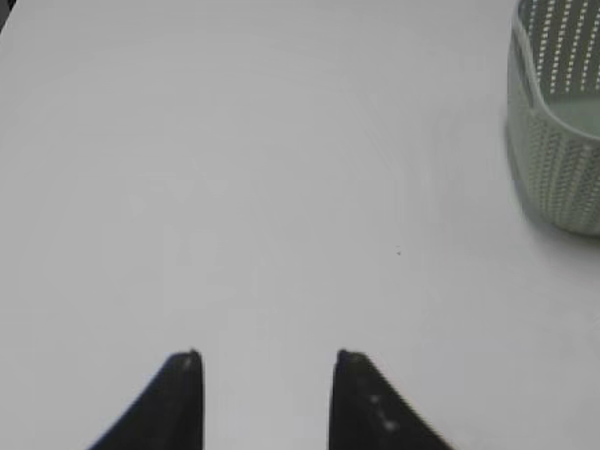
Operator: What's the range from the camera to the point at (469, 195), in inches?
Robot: The camera is 16.9 in from the point at (469, 195).
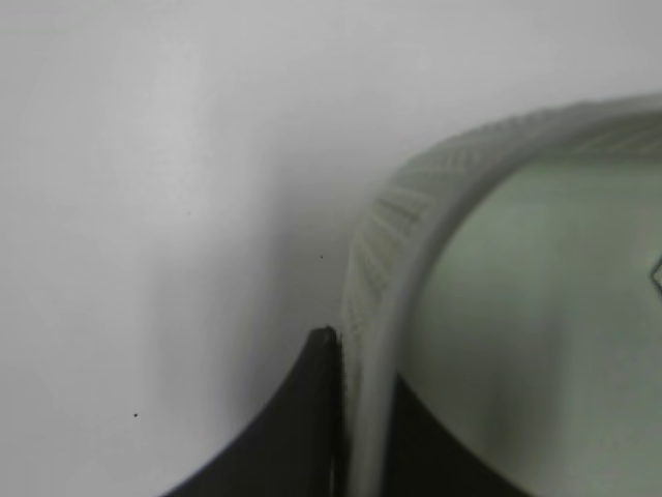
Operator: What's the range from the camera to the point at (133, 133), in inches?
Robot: The camera is 8.0 in from the point at (133, 133).
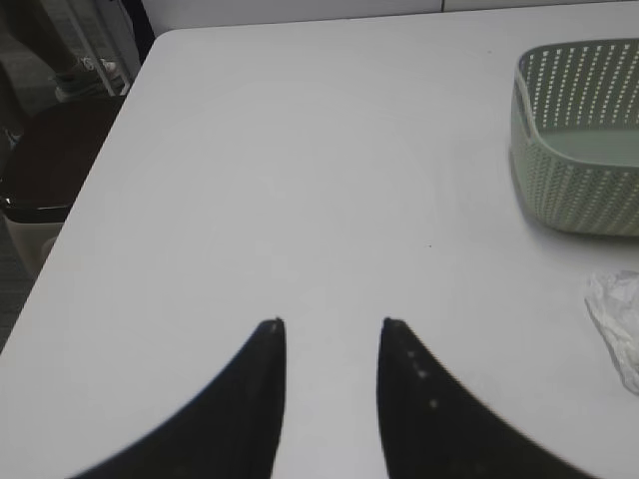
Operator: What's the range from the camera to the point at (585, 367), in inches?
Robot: The camera is 12.8 in from the point at (585, 367).
